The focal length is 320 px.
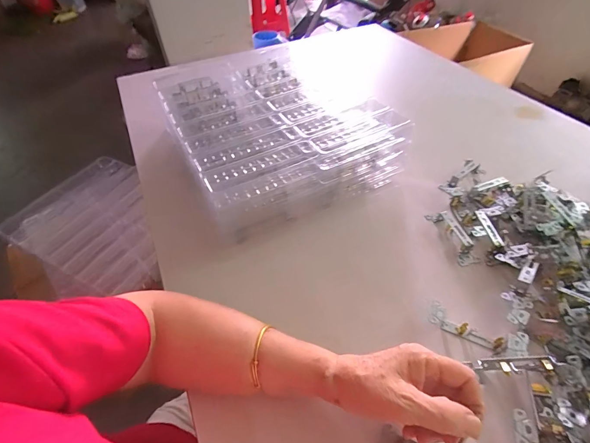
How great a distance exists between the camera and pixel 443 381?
11.15 inches

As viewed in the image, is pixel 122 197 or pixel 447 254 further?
pixel 122 197

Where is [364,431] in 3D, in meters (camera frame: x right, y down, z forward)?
(0.073, 0.221, 0.331)

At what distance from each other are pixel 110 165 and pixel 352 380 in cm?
95.1

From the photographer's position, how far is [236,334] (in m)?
0.324

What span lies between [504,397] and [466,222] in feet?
0.846

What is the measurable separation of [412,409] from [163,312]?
25.4cm

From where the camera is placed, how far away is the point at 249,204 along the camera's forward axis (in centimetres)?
45.2

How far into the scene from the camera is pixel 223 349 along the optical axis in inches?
12.54

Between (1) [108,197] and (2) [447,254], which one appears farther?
(1) [108,197]

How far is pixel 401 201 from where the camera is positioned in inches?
22.00

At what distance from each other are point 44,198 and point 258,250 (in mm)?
737

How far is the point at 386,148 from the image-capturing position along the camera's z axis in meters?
0.530

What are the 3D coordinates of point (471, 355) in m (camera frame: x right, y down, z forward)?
(0.212, 0.162, 0.382)

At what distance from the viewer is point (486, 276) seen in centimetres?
45.5

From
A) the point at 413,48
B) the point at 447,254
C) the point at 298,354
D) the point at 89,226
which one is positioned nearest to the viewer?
the point at 298,354

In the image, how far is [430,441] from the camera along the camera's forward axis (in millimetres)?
286

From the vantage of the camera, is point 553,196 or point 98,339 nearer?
point 98,339

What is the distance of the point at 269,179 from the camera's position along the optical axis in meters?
0.466

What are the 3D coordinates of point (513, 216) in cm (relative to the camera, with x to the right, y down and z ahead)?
(34.1, -0.8, 49.6)

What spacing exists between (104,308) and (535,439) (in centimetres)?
43.3

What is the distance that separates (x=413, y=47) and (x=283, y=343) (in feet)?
3.596

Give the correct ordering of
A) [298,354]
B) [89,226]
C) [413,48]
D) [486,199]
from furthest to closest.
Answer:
[413,48] > [89,226] > [486,199] > [298,354]
